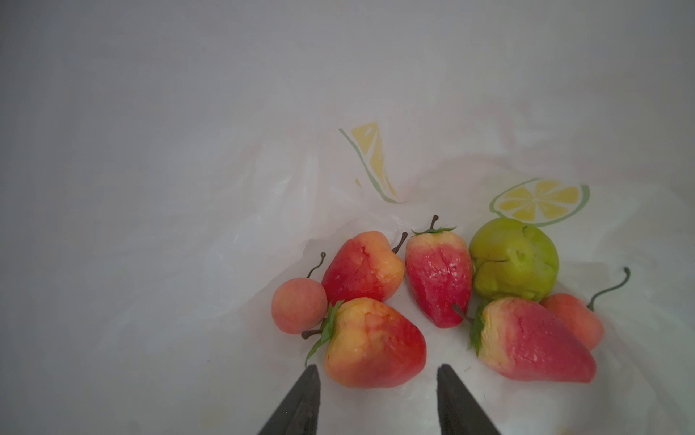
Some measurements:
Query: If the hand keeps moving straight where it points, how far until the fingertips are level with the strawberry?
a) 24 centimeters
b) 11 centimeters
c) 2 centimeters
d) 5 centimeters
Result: d
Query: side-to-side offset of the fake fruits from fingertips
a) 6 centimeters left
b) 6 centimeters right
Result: b
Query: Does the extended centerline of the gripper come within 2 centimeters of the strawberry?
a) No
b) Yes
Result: a
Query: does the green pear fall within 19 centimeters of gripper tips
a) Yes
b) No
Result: a
